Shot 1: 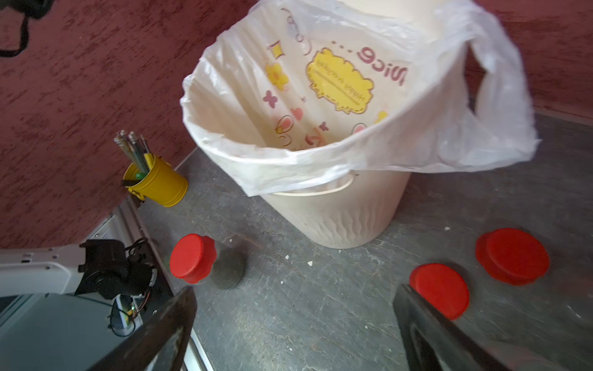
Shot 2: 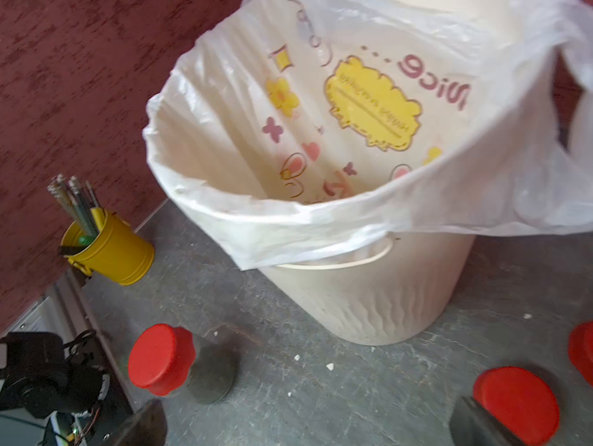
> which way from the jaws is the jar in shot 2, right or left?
left
